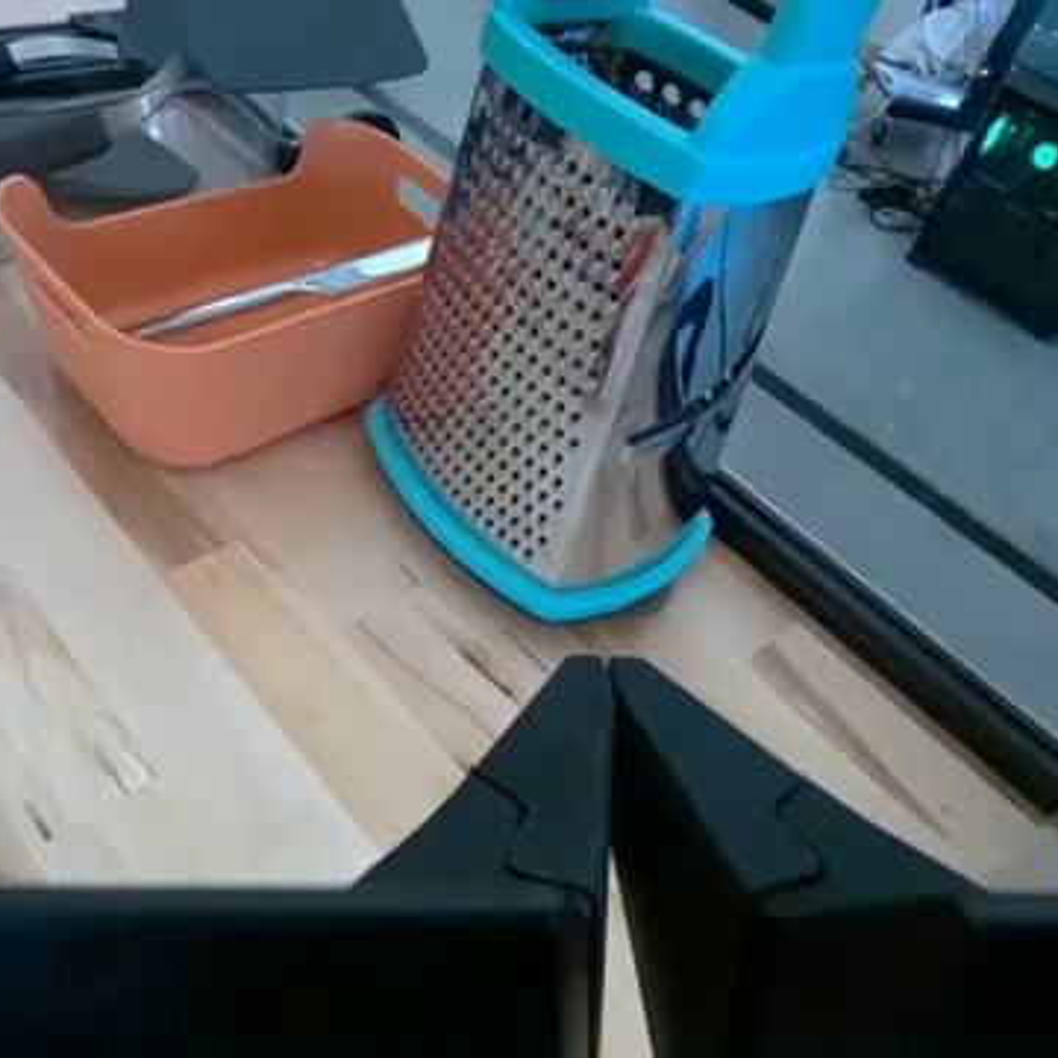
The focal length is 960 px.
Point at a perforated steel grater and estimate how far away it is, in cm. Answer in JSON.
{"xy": [650, 145], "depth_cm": 27.9}
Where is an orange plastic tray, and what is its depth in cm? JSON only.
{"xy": [218, 386], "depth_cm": 38.2}
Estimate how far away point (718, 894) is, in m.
0.064
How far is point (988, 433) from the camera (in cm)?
220.0
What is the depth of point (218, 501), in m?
0.418
